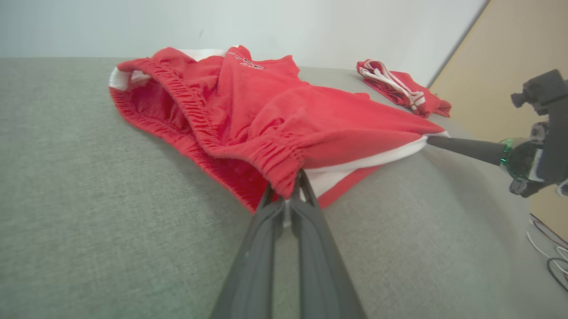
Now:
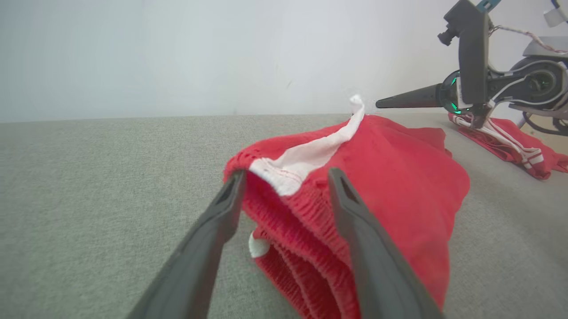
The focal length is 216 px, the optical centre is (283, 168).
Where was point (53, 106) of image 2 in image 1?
out of view
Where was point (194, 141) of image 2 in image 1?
[69, 75]
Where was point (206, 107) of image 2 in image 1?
[102, 55]
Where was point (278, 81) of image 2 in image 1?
[187, 27]
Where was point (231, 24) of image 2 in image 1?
out of view
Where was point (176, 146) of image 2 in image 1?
[45, 80]
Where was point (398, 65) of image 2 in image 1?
[315, 19]
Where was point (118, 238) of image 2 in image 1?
out of view
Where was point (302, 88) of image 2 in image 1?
[217, 36]
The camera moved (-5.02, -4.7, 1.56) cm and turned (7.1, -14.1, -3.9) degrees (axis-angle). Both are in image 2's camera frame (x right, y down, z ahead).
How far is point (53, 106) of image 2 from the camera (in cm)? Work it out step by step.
Same point in image 1: out of view, so can't triangulate
Estimated depth: about 37.2 cm
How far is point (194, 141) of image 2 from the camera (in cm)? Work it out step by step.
Same point in image 1: (69, 75)
Lens distortion: too large to triangulate
Estimated depth: about 25.1 cm
